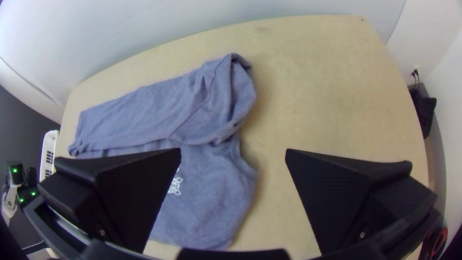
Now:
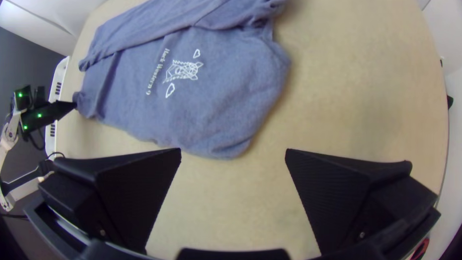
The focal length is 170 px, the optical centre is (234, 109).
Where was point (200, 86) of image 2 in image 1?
[184, 202]
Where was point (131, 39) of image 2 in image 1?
[114, 140]
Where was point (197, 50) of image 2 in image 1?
hidden
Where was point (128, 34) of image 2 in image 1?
[110, 134]
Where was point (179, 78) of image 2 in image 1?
hidden
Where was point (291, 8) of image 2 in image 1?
[255, 111]
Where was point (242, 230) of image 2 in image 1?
out of view
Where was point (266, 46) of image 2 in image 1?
[234, 167]
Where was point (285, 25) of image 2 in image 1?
[251, 130]
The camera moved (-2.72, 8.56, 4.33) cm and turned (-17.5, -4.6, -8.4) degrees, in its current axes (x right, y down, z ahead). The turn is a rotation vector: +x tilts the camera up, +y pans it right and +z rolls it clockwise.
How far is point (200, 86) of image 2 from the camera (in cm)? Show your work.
Match in image 1: (184, 202)
Lens distortion: too large to triangulate
Estimated depth ≈ 22.0 cm
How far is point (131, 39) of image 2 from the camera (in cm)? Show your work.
Match in image 1: (114, 140)
Lens distortion: too large to triangulate
Estimated depth ≈ 29.8 cm
